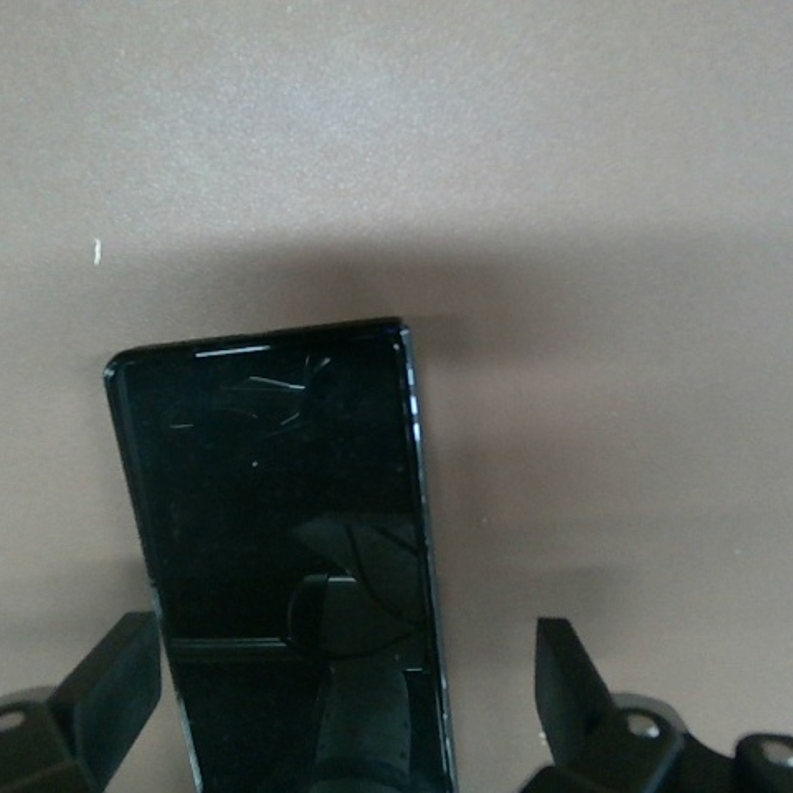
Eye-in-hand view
- Compute the distance from the fingertips to the phone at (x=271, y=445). Give it in metres. Just the number.
= 0.055
